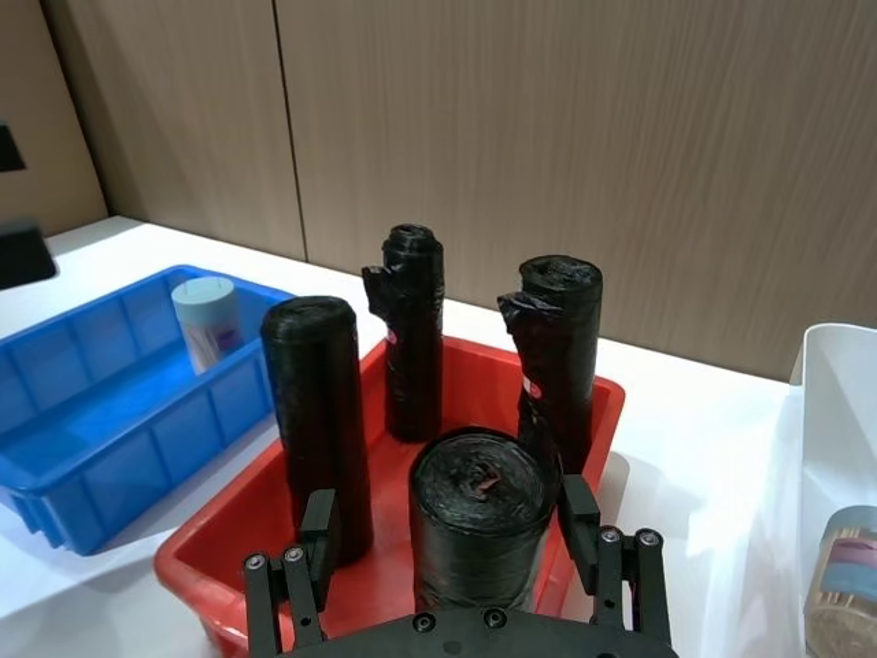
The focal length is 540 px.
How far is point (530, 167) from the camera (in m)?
0.507
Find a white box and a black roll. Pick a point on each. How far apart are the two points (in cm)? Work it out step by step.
White box: pixel (822, 411), depth ≈ 36.5 cm
Black roll: pixel (480, 521), depth ≈ 15.3 cm
Gap in the image plane ≈ 25.2 cm
Depth gap = 36.5 - 15.3 = 21.2 cm
Straight-line distance = sqrt(gap in the image plane^2 + depth gap^2) = sqrt(25.2^2 + 21.2^2) = 32.9 cm
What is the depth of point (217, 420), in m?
0.387
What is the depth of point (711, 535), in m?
0.345
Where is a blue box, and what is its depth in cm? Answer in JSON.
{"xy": [84, 411], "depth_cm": 44.0}
